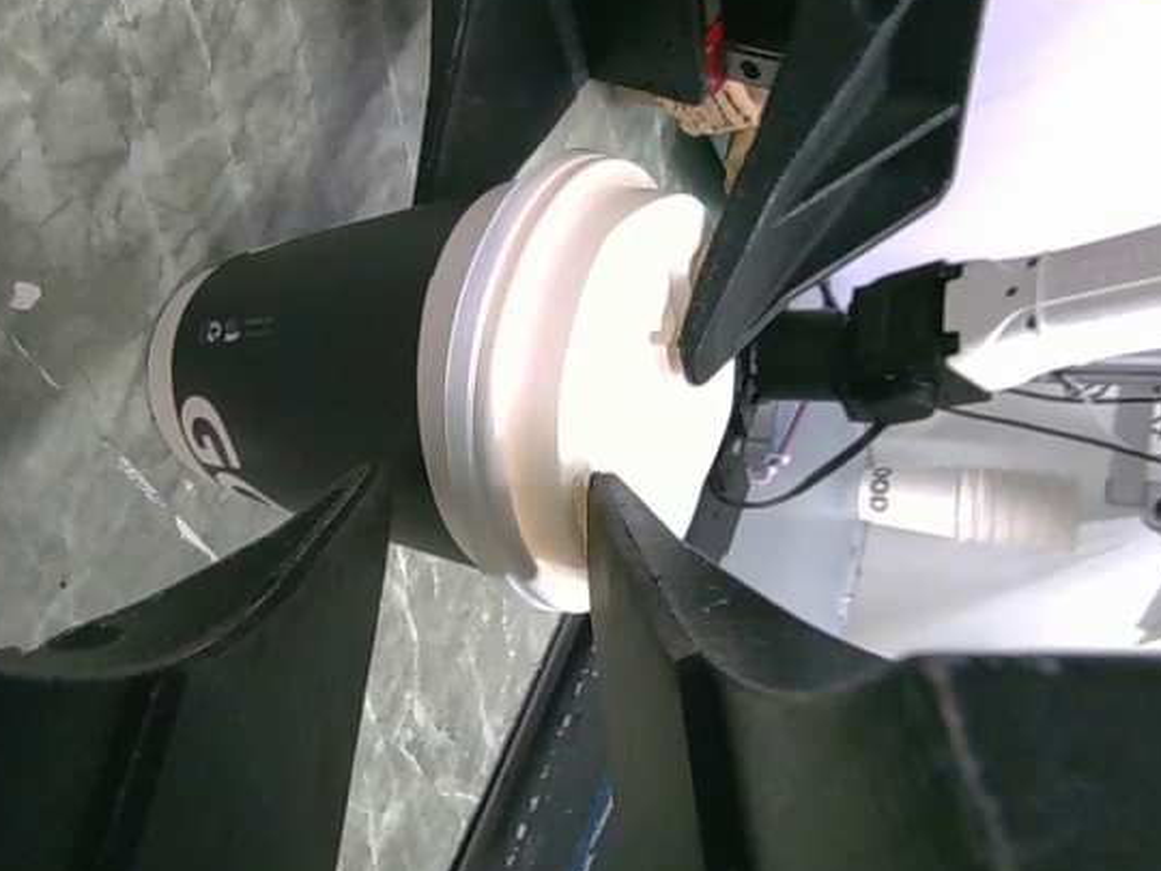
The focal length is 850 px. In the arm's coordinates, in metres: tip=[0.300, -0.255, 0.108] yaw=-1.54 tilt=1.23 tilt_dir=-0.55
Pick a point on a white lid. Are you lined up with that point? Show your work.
White lid: at (560, 287)
Where the gripper would land if lowered vertically: (484, 488)
Offset right in the picture ≈ 0.002 m
Offset up in the picture ≈ 0.035 m
Picture right, in the arm's axes = (cos(yaw), sin(yaw)) = (cos(-1.54), sin(-1.54)) = (0.031, -1.000)
Picture up, in the arm's axes = (-sin(yaw), cos(yaw)) = (1.000, 0.031)
Move = offset right × picture right + offset up × picture up = 0.002 × (0.031, -1.000) + 0.035 × (1.000, 0.031) = (0.035, -0.001) m
Target = tip + move = (0.300, -0.255) + (0.035, -0.001) = (0.335, -0.256) m
Length of the move = √(0.035² + (-0.001)²) = 0.035 m
Lined up (within 0.02 m)? 0.035 ≥ 0.02, so no
